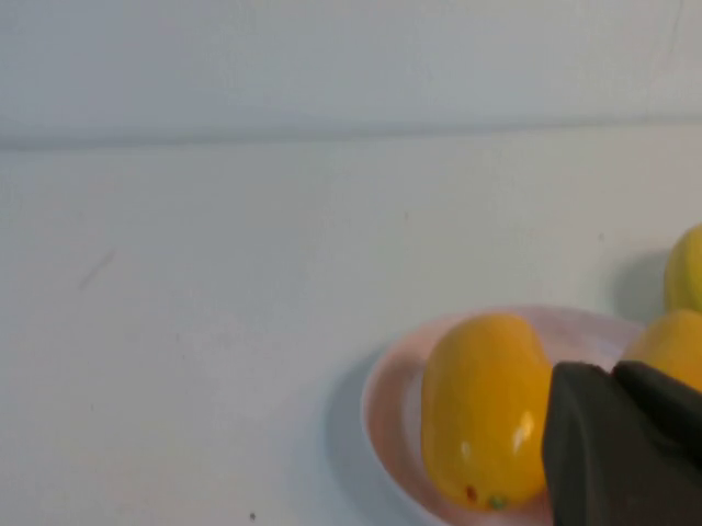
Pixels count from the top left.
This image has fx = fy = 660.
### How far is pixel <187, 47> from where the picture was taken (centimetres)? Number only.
65.2

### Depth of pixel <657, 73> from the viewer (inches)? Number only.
27.3

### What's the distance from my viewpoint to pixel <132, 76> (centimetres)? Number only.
66.6

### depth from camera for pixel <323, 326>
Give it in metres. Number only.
0.427

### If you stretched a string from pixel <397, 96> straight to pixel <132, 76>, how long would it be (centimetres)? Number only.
26.9

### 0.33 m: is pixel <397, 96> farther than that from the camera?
yes

